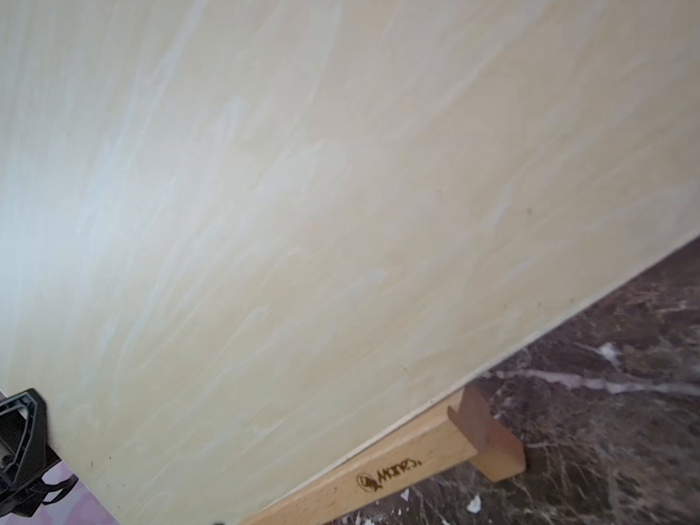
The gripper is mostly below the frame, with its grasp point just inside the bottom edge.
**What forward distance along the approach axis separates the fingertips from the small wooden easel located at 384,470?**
The small wooden easel located at 384,470: 1.9 in.

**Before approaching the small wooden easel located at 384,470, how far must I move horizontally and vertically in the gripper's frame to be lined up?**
Move the gripper 0.2 in right and 1.8 in down.

